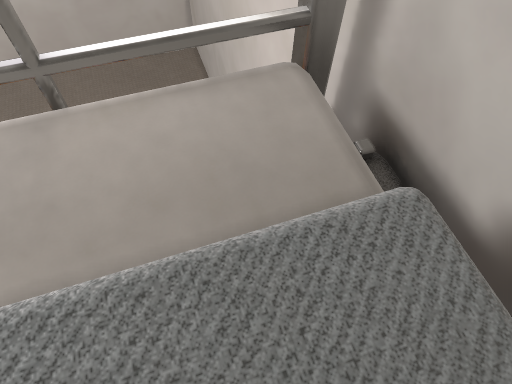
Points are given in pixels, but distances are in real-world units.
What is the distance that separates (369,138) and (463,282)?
1.673 feet

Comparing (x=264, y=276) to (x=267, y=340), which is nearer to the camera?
(x=267, y=340)

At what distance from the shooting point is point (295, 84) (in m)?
0.623

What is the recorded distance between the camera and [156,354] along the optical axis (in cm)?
33.4

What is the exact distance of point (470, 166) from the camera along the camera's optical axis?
0.575 metres

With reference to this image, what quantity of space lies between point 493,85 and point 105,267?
0.555 m

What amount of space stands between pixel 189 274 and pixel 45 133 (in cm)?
35.0

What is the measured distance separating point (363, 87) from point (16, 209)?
68.3 centimetres

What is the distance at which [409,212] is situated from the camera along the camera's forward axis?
16.56 inches

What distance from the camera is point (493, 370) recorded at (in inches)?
13.08

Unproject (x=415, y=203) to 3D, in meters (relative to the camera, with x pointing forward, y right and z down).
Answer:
(0.427, 0.185, 0.013)

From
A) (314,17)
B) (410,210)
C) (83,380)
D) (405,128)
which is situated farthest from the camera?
(405,128)

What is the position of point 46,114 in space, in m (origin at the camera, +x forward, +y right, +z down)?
(0.581, -0.329, -0.122)

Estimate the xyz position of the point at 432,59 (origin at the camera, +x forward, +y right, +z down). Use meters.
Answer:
(0.591, 0.282, -0.212)

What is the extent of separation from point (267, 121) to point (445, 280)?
332 millimetres

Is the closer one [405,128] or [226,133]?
[226,133]

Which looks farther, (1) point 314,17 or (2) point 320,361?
(1) point 314,17

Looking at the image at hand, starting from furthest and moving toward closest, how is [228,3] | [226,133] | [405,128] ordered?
1. [228,3]
2. [405,128]
3. [226,133]

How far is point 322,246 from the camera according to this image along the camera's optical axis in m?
0.396

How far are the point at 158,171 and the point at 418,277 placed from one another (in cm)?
35.4

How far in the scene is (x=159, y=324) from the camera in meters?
0.349

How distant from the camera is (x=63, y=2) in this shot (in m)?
2.484

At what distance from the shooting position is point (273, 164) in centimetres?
53.0
